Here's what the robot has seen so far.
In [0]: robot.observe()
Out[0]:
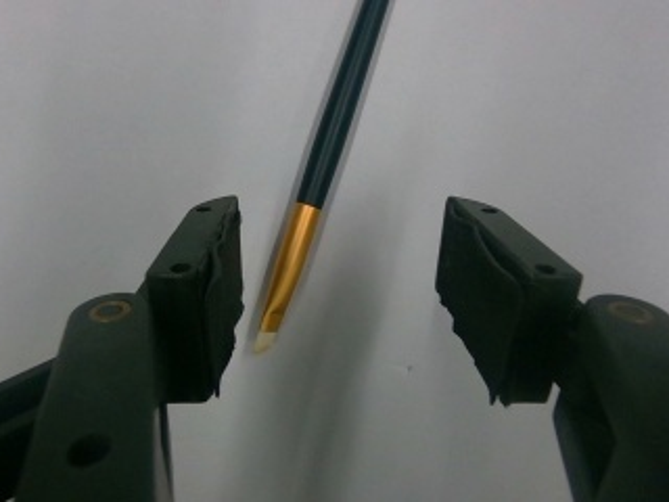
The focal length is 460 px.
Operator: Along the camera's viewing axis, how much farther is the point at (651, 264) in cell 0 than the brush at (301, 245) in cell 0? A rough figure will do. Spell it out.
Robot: two centimetres
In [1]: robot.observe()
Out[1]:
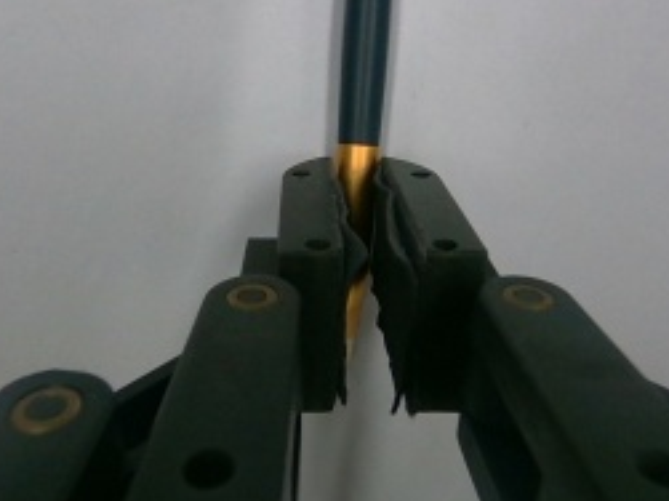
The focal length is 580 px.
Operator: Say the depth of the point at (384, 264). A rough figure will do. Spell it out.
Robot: nine centimetres
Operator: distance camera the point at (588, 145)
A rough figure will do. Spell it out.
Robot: eleven centimetres
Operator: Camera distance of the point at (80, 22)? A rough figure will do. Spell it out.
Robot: ten centimetres
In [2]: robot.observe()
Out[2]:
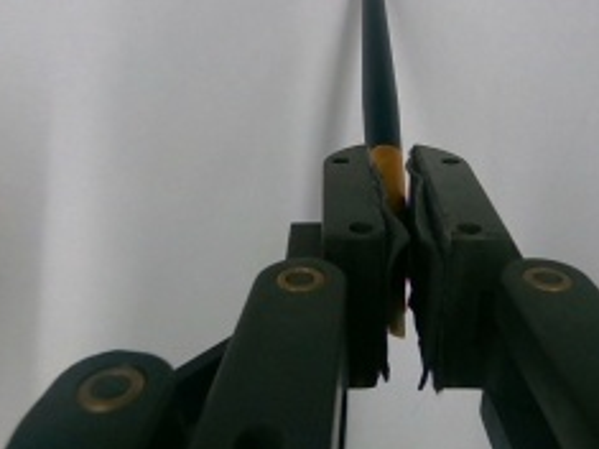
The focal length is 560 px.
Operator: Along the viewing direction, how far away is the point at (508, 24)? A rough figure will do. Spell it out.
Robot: eighteen centimetres
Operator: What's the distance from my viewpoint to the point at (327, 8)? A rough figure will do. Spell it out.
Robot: nineteen centimetres
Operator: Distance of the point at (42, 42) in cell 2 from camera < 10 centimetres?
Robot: no
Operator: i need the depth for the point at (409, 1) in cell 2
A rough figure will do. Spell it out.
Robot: eighteen centimetres
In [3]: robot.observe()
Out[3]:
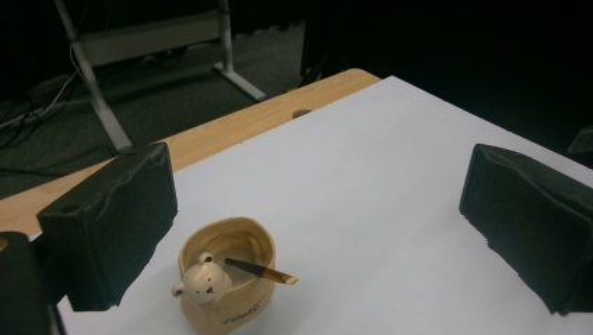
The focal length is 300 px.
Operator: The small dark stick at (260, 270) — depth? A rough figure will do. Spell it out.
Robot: twenty-four centimetres
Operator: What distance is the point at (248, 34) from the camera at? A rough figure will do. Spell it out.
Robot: two hundred thirty-five centimetres
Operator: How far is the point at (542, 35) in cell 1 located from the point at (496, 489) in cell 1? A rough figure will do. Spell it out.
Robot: eight centimetres
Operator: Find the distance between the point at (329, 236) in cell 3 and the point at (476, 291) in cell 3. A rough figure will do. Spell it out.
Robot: sixteen centimetres
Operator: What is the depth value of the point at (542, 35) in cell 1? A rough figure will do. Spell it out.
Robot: eleven centimetres
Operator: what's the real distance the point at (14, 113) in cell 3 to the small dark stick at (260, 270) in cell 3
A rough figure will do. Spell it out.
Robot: one hundred eighty-nine centimetres
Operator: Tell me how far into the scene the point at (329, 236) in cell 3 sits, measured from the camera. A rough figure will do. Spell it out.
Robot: thirty-six centimetres
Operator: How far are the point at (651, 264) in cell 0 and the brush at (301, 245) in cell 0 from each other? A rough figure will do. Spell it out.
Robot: eleven centimetres
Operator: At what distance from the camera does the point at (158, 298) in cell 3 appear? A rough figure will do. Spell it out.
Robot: twenty-nine centimetres
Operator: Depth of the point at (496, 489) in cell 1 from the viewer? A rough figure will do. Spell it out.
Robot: seven centimetres
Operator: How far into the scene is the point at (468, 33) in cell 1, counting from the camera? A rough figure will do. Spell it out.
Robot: eleven centimetres
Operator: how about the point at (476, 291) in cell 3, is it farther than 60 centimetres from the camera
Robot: no
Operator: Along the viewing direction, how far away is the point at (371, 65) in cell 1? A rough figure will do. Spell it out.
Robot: ten centimetres
